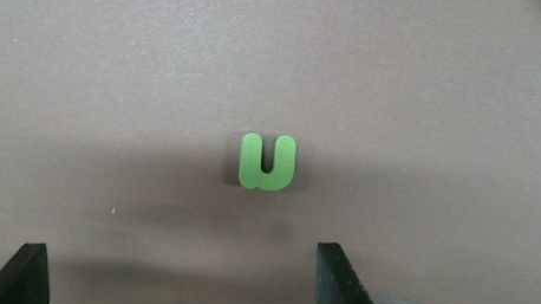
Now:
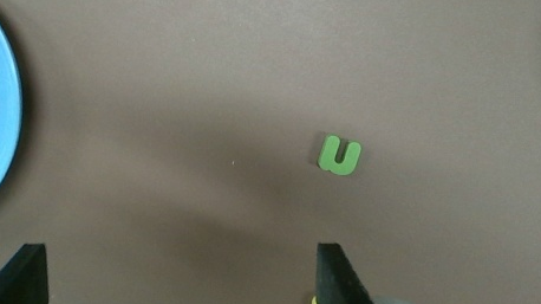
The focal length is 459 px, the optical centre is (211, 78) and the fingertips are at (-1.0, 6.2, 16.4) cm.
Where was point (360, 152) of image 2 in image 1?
[295, 149]
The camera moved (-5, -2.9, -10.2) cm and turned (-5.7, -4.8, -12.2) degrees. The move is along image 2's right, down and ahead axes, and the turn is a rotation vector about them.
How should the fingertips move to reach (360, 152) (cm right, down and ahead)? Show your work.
Match in image 1: (295, 149)
Lens distortion: small
Corrected for the turn = (295, 149) rotated by (5.7, 4.8, 12.2) degrees = (322, 124)
Shift in x = 322 - 360 = -38 px
Pixels from centre = 322 - 211 = 111 px
Depth = (focal length × move right - pixels from centre × move ahead) / shift = (459 × (-5) - 111 × (-10.2)) / (-38) = (-2295 - (-1132.2)) / (-38) = -1162.8 / (-38) = 30.6 cm
Right of the camera = (x - centre x) × depth / focal length = (360 - 211) × 30.6 / 459 = 9.9 cm
Down from the camera = (y - centre y) × depth / focal length = (152 - 78) × 30.6 / 459 = 4.9 cm
Offset = (right, down, depth) - fingertips = (9.9, 4.9, 30.6) - (-1.0, 6.2, 16.4) = (10.9, -1.3, 14.2) cm
Between the fingers? no
